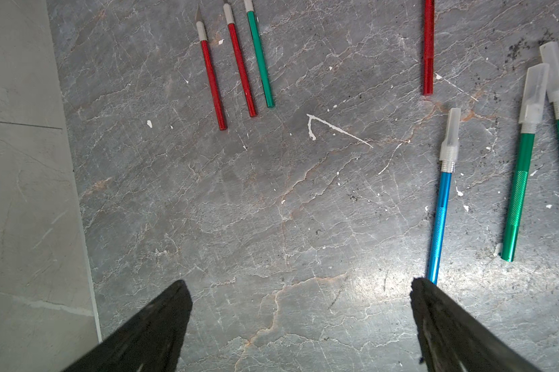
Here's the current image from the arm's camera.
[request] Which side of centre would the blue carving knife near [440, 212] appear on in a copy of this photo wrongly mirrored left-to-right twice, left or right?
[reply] right
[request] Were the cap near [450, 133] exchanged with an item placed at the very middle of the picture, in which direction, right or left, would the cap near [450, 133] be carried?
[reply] left
